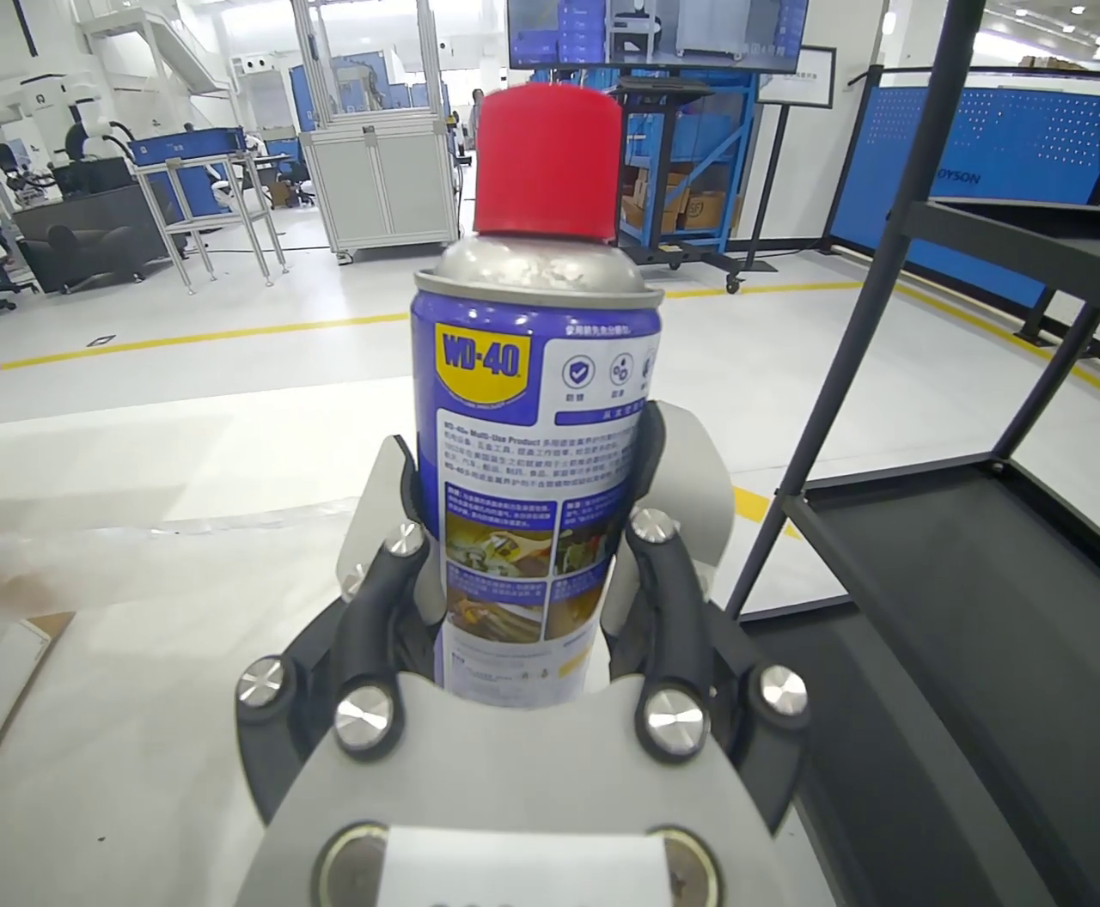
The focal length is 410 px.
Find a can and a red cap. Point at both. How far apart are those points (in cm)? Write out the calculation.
Can: pixel (533, 338), depth ≈ 7.8 cm
Red cap: pixel (547, 143), depth ≈ 7.9 cm
Offset in the image plane ≈ 4.0 cm
Depth offset = 7.9 - 7.8 = 0.1 cm
Straight-line distance = √(offset in the image plane² + depth offset²) = √(4.0² + 0.1²) = 4.0 cm
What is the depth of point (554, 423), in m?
0.085
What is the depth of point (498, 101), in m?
0.079
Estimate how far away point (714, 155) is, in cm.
245.8
